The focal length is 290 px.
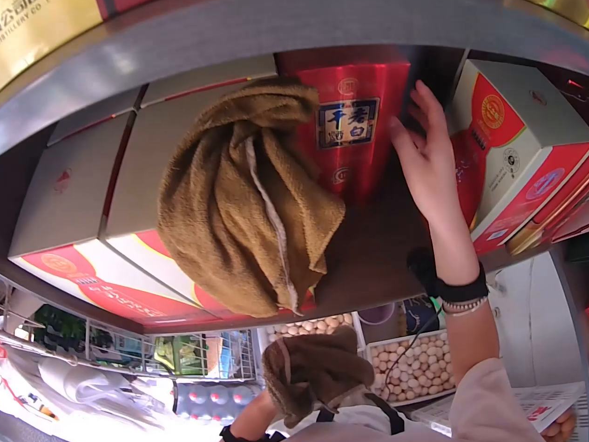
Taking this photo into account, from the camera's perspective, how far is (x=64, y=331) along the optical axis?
34.9 cm

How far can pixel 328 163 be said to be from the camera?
1.175 feet

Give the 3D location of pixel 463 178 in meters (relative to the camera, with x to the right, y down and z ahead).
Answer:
(0.207, -0.052, 0.305)

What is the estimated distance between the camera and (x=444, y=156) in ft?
0.768

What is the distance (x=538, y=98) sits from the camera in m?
0.201

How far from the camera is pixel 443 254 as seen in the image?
0.263m

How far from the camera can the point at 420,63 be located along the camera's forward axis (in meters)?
0.345

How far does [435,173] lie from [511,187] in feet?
0.292

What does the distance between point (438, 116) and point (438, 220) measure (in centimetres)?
10.2

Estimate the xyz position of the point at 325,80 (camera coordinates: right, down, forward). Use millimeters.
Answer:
(29, -136, 255)

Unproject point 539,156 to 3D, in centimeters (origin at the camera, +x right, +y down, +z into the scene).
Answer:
(21.4, -5.6, 17.8)

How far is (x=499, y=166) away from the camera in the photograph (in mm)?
232

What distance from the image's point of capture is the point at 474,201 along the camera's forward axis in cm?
29.4

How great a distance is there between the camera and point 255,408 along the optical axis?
342mm

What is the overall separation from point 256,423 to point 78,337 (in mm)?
324
